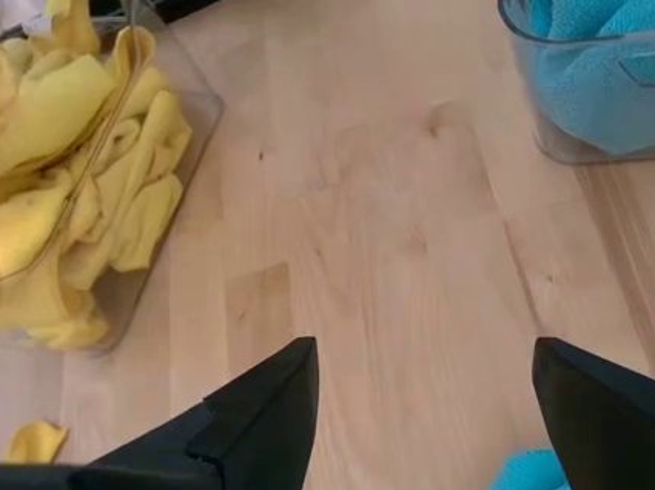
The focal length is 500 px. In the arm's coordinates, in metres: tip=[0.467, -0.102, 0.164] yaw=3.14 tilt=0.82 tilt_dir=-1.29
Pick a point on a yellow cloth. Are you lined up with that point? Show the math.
Yellow cloth: at (37, 439)
Going straight down, the gripper lands at: (499, 449)
Gap right in the image ≈ -0.313 m
Gap up in the image ≈ 0.018 m
Image right, in the arm's axes = (cos(yaw), sin(yaw)) = (cos(3.14), sin(3.14)) = (-1.000, 0.002)
Image up, in the arm's axes = (-sin(yaw), cos(yaw)) = (-0.002, -1.000)
Move = gap right * image right + gap up * image up = -0.313 * (-1.000, 0.002) + 0.018 * (-0.002, -1.000) = (0.313, -0.019) m
Goal = tip + move = (0.467, -0.102) + (0.313, -0.019) = (0.780, -0.121) m
Distance to move = sqrt(0.313^2 + (-0.019)^2) = 0.314 m
Lined up (within 0.02 m)? 0.314 >= 0.02, so no
